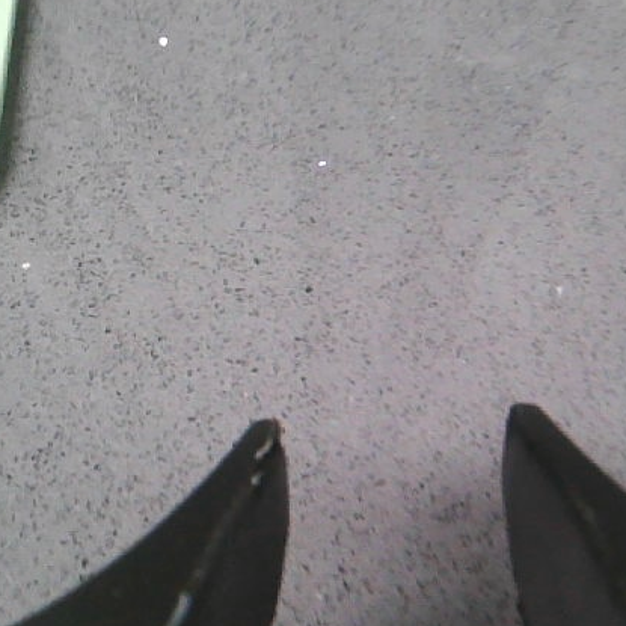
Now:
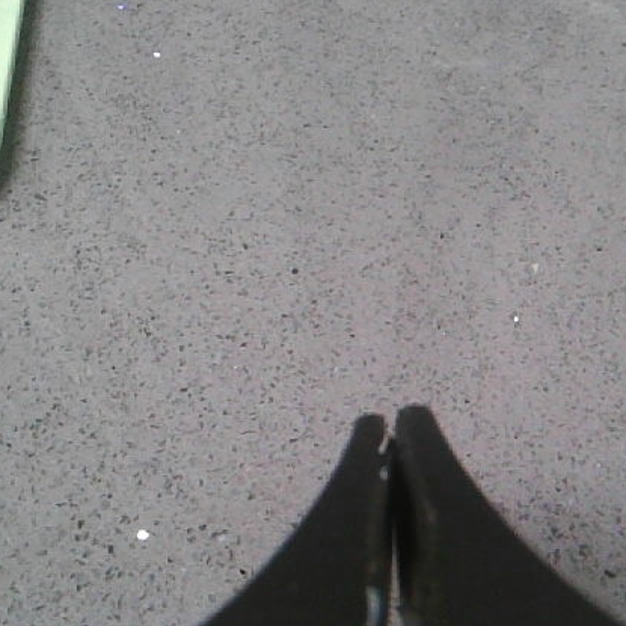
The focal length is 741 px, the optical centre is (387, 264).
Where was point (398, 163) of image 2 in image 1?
[419, 171]
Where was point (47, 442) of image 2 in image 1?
[49, 474]
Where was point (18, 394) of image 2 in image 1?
[19, 421]
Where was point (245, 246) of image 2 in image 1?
[256, 261]
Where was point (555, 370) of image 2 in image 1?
[578, 403]
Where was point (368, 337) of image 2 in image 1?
[385, 364]
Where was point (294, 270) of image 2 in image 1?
[308, 289]
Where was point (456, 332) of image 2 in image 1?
[476, 360]
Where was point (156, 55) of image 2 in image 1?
[162, 41]
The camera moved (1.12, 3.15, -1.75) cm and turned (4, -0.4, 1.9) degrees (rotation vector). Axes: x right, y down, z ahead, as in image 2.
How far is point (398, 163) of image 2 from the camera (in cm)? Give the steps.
In image 1: (419, 171)
Lens distortion: small
Corrected for the turn = (419, 171) rotated by (-4, 0.4, -1.9) degrees = (422, 222)
Shift in y = 222 - 163 = 59 px
Pixels from centre = 222 - 264 = -42 px
Depth = (focal length * move down - pixels from centre * move ahead) / shift = (741 * 3.15 - (-42) * (-1.75)) / 59 = (2334.15 - 73.5) / 59 = 2260.65 / 59 = 38.3 cm
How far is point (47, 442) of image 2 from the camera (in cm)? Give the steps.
In image 1: (49, 474)
Lens distortion: small
Corrected for the turn = (49, 474) rotated by (-4, 0.4, -1.9) degrees = (56, 542)
Shift in y = 542 - 442 = 100 px
Pixels from centre = 542 - 264 = 278 px
Depth = (focal length * move down - pixels from centre * move ahead) / shift = (741 * 3.15 - 278 * (-1.75)) / 100 = (2334.15 - (-486.5)) / 100 = 2820.65 / 100 = 28.2 cm
